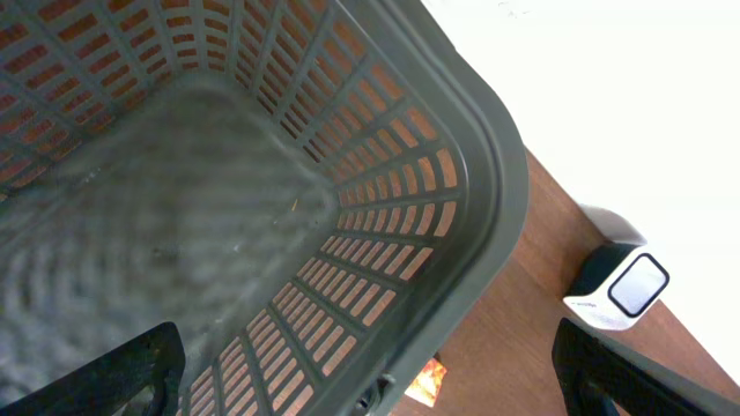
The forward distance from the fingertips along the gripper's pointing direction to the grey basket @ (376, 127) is 217 mm.
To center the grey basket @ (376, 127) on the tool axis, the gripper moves 4 mm to the right and 1 mm up.
